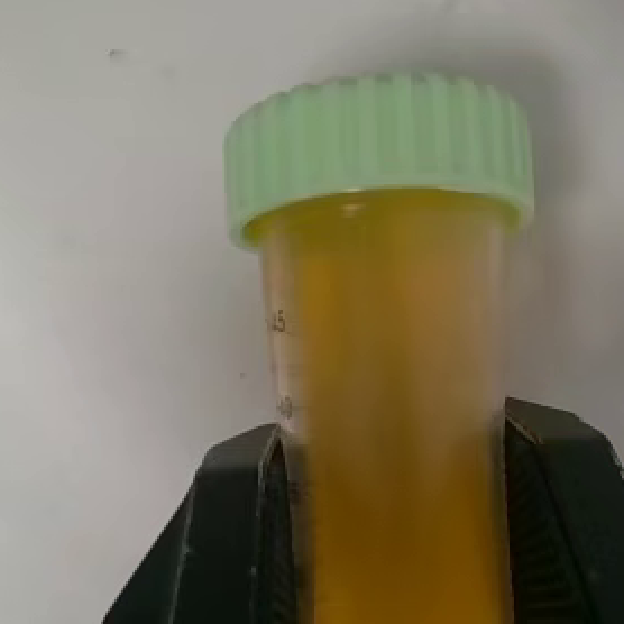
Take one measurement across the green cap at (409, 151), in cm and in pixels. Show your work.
True span ~ 3.2 cm
Edges: (223, 170), (531, 139)
Apparent span = sqrt((531 - 223)**2 + (170 - 139)**2) = 310 px
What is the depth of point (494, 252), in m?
0.090
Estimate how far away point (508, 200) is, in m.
0.088
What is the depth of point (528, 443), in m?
0.086
